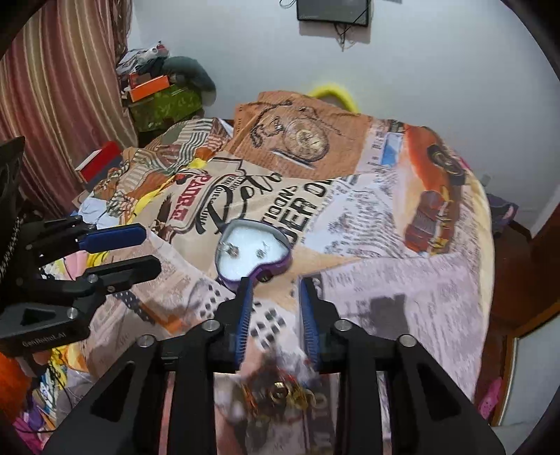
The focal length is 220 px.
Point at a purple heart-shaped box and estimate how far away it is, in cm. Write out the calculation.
Position in the image: (253, 250)
Edges: (214, 263), (286, 236)
Size in the image = √((286 − 214)² + (263 − 236)²) = 77 px
True size ≈ 10.1 cm
Distance = focal length × true size / size in the image = 220 × 10.1 / 77 = 28.9 cm
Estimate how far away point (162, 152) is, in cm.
91.7
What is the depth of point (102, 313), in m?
0.243
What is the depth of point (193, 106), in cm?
144.3
